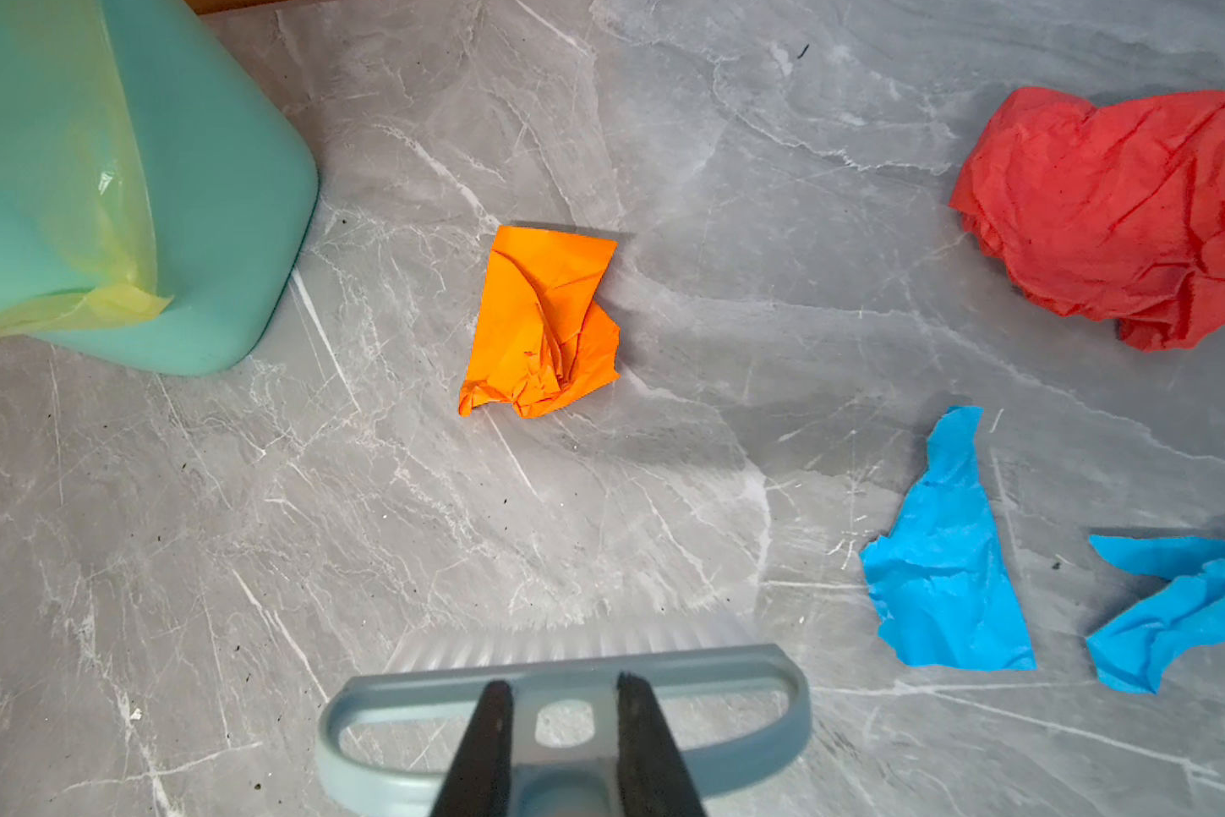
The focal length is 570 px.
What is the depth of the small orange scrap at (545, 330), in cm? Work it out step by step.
Physical span ≈ 10.2 cm
Edges: (534, 417), (558, 232)
Span in the image = sqrt((558 - 534)^2 + (417 - 232)^2) = 187 px
Distance = focal length * physical span / span in the image = 570 * 10.2 / 187 = 31.1 cm
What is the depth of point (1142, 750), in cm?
20.6
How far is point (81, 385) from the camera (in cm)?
42.7
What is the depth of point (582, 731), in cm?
8.4
